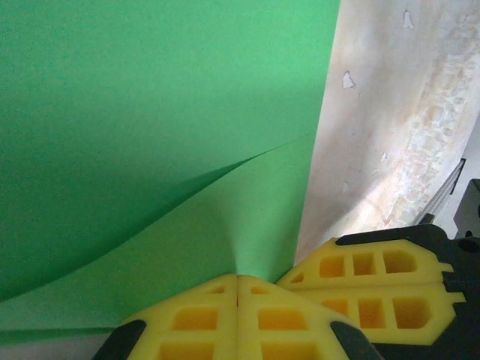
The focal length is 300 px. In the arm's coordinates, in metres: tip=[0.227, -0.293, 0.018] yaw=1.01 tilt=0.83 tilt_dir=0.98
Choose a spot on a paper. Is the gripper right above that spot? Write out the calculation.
Paper: pixel (166, 135)
Going straight down, the gripper lands at: (229, 284)
Offset right in the picture ≈ -0.017 m
Offset up in the picture ≈ 0.055 m
Picture right, in the arm's axes = (cos(yaw), sin(yaw)) = (cos(1.01), sin(1.01)) = (0.532, 0.847)
Picture up, in the arm's axes = (-sin(yaw), cos(yaw)) = (-0.847, 0.532)
Move = offset right × picture right + offset up × picture up = -0.017 × (0.532, 0.847) + 0.055 × (-0.847, 0.532) = (-0.056, 0.015) m
Goal = tip + move = (0.227, -0.293) + (-0.056, 0.015) = (0.171, -0.278) m
Distance to move = √((-0.056)² + 0.015²) = 0.058 m
Lined up (within 0.02 m)? 0.058 ≥ 0.02, so no
